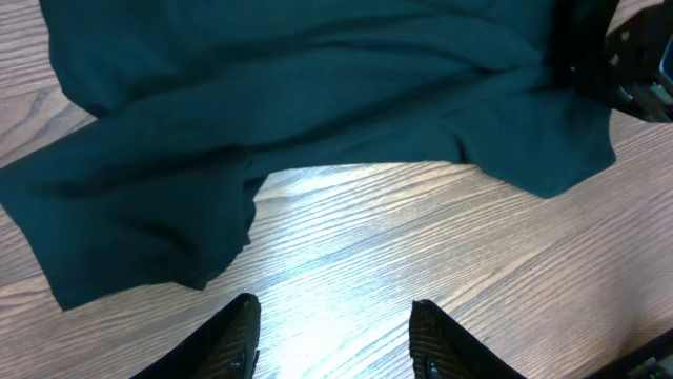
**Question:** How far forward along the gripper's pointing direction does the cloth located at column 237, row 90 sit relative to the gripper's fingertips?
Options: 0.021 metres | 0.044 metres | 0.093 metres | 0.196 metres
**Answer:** 0.196 metres

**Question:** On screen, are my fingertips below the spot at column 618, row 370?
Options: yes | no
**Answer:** no

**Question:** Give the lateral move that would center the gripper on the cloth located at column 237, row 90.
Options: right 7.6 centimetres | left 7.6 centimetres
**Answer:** left 7.6 centimetres

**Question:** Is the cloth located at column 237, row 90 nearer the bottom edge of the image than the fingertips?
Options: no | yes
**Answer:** no

